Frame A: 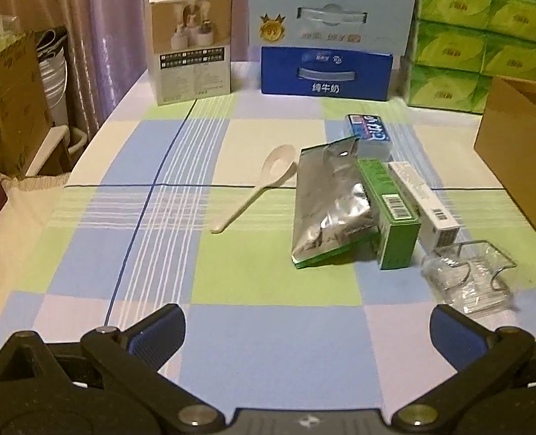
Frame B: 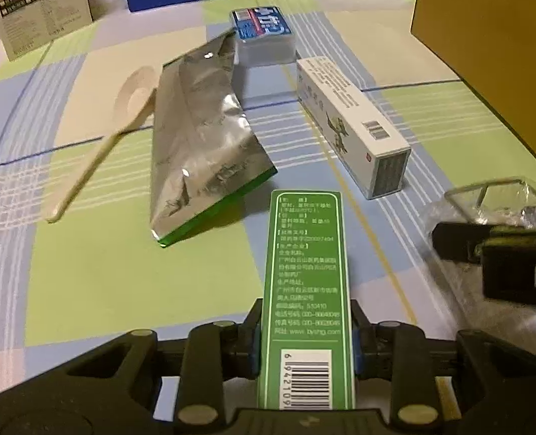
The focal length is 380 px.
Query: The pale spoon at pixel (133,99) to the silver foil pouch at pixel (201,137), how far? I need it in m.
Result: About 0.124 meters.
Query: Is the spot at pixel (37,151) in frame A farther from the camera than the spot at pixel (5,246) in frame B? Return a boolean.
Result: True
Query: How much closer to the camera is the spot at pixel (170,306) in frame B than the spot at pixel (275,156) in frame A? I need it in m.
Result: 0.262 meters.
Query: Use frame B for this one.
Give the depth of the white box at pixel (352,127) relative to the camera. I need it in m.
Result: About 0.220 meters.
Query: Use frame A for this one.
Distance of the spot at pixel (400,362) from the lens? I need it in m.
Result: About 0.260 meters.
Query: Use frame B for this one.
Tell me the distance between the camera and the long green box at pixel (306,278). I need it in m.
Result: About 0.120 meters.
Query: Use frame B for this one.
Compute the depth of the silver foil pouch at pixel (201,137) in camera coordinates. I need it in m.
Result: About 0.209 meters.
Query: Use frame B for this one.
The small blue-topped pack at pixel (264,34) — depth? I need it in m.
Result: About 0.312 meters.
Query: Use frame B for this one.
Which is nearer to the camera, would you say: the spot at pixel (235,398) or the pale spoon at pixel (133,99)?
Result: The spot at pixel (235,398).
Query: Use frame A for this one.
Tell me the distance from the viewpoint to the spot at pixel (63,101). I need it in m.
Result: About 1.394 meters.
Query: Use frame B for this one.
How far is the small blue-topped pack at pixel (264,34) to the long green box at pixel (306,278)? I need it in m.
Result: About 0.267 meters.
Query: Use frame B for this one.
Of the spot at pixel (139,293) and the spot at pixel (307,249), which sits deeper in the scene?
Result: The spot at pixel (139,293).
